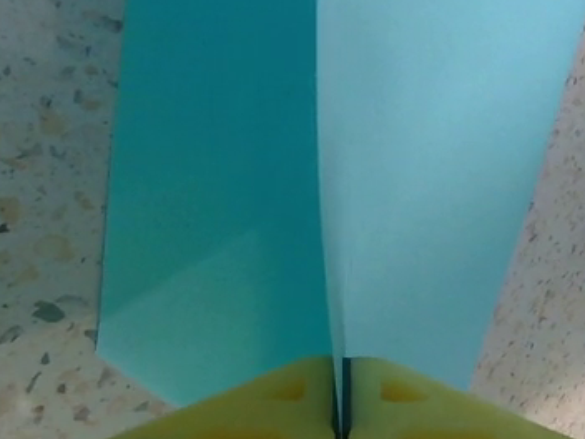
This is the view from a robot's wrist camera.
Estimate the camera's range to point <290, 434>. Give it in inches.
2.8 in.
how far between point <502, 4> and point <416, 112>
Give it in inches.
1.2 in.
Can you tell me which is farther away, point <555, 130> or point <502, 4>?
Point <555, 130>.
